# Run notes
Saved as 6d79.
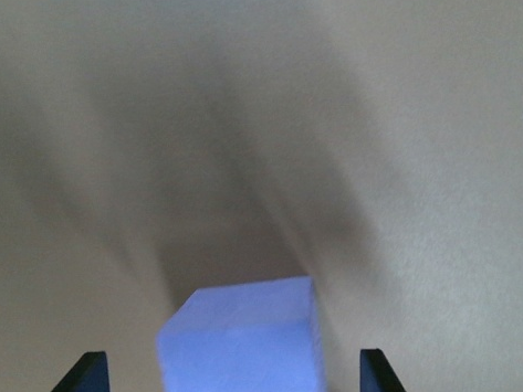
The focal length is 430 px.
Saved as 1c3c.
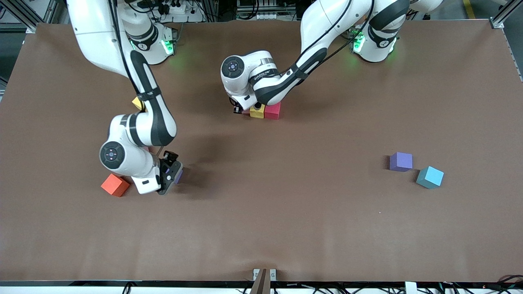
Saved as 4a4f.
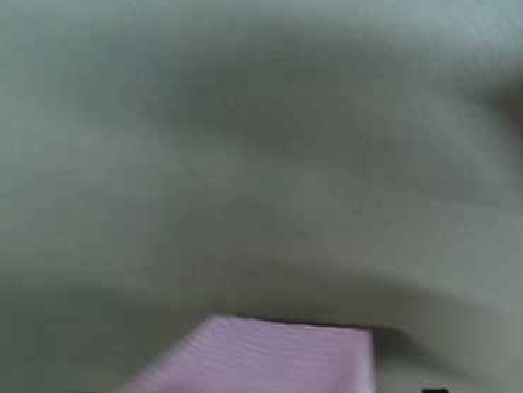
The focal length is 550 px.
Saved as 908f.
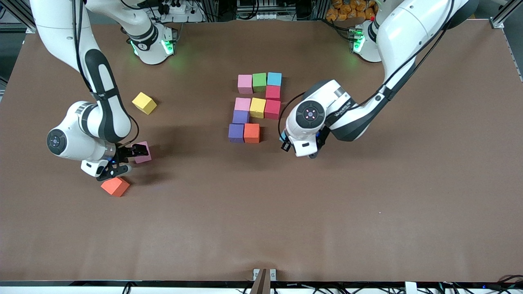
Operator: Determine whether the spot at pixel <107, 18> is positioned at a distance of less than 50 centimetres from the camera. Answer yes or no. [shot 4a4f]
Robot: Yes.
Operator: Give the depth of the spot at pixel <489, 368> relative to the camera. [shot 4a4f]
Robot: I'd estimate 17.7 centimetres.
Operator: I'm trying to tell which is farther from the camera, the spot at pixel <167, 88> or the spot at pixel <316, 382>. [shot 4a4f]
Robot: The spot at pixel <167, 88> is the more distant one.
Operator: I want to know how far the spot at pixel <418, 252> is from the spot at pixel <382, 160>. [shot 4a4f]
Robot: approx 3.2 centimetres
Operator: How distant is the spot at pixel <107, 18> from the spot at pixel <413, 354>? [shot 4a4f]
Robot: Around 15.2 centimetres, point to point.
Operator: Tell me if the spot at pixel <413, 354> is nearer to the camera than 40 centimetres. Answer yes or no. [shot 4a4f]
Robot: Yes.
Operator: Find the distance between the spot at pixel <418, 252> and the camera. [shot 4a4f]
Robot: 17.4 centimetres, roughly.
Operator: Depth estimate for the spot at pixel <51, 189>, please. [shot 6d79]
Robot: Approximately 22.7 centimetres.
